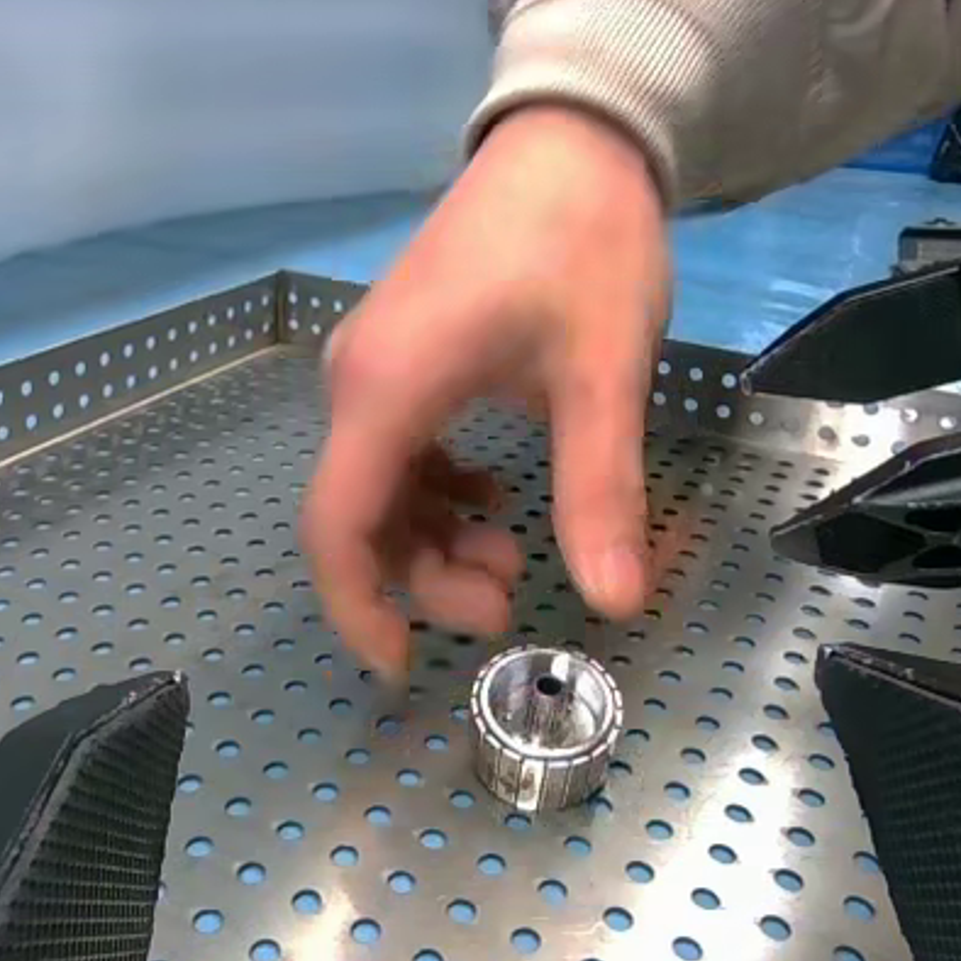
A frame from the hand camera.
1. How much jaw opening does the roller at (545, 725) require in inches?
1.4
